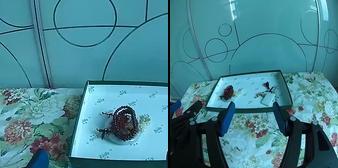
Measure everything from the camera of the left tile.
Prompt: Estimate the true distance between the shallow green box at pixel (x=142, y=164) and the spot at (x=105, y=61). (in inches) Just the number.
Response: 11.1

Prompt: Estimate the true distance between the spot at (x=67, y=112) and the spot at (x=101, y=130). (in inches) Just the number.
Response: 4.0

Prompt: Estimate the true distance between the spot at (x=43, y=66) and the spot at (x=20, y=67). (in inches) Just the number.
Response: 3.2

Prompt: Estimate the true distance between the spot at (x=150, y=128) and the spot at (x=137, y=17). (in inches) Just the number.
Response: 9.8

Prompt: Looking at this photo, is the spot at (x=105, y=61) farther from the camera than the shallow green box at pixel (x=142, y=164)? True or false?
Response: True.

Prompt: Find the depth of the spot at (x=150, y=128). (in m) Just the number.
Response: 0.305

